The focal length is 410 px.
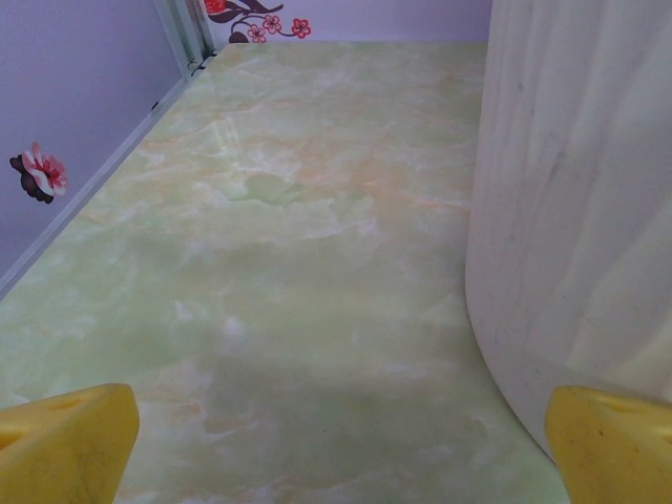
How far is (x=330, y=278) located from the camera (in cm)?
20.4

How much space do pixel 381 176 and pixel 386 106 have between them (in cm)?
8.3

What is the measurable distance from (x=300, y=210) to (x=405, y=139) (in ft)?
0.302

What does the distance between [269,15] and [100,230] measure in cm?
30.2

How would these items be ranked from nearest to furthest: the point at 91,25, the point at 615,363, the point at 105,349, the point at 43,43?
the point at 615,363, the point at 105,349, the point at 43,43, the point at 91,25

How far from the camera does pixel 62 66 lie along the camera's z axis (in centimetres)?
31.6

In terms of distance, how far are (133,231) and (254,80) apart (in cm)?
18.4

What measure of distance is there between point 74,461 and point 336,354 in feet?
0.375

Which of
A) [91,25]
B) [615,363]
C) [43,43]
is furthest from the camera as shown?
[91,25]

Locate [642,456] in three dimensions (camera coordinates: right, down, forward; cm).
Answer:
(4.8, 3.2, 6.4)

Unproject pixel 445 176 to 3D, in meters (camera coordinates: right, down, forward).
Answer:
(0.065, -0.044, 0.245)

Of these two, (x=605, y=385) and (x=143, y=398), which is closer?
(x=605, y=385)

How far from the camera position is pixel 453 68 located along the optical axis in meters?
0.333

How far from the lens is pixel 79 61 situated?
0.330 metres

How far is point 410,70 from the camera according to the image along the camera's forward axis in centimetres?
33.8

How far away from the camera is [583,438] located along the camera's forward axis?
3.11 inches

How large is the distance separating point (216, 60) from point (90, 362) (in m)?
0.310

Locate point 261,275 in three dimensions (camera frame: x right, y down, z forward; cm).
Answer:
(-3.8, 1.2, 21.0)

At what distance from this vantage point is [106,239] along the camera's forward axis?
239 millimetres

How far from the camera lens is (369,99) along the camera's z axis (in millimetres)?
315

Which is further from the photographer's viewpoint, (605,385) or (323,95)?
(323,95)

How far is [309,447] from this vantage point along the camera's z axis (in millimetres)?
152

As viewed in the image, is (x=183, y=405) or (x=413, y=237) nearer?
(x=183, y=405)
